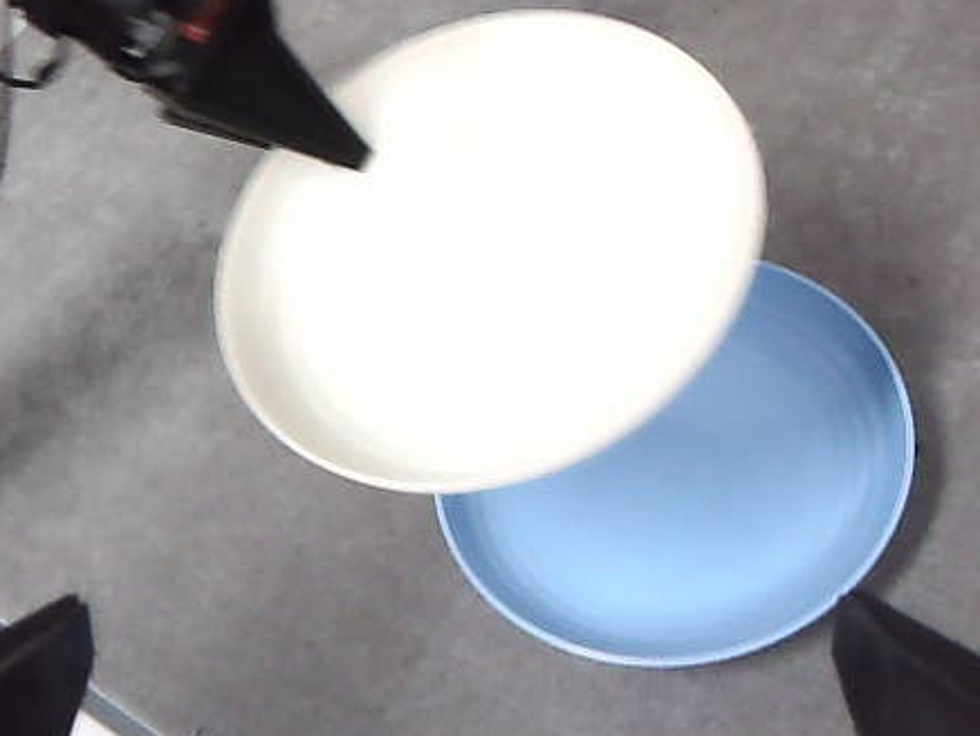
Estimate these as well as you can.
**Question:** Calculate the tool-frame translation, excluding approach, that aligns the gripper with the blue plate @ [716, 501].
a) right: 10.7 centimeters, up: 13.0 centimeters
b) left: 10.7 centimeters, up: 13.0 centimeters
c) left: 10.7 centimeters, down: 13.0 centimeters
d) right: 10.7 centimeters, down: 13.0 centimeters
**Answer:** d

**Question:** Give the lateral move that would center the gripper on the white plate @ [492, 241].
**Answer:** right: 1.1 centimeters

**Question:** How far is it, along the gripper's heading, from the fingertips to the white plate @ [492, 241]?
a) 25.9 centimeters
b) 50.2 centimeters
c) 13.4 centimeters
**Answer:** a

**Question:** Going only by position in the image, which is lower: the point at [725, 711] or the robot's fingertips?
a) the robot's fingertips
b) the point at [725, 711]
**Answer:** b

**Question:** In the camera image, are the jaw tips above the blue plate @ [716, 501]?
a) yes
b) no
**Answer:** b

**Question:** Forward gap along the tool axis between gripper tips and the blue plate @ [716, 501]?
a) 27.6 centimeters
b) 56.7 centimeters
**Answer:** a

